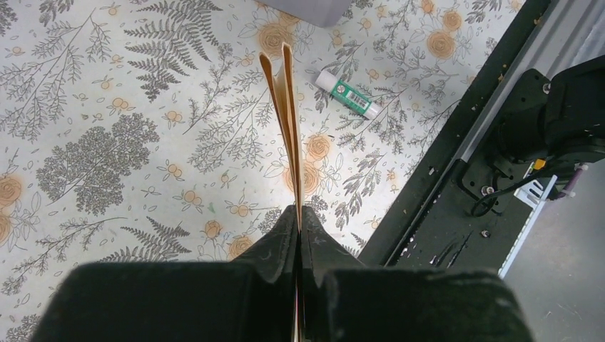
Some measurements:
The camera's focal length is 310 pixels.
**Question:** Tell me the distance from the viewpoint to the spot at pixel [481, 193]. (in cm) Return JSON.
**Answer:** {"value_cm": 38.4}

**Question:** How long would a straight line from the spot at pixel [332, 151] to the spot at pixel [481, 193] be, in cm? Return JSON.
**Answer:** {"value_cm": 19.6}

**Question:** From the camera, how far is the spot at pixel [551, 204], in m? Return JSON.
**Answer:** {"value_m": 0.404}

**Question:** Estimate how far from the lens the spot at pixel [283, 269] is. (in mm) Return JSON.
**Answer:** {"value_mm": 74}

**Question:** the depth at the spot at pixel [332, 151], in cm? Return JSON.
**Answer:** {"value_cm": 37.1}

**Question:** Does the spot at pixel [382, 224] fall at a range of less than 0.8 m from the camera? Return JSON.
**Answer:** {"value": true}

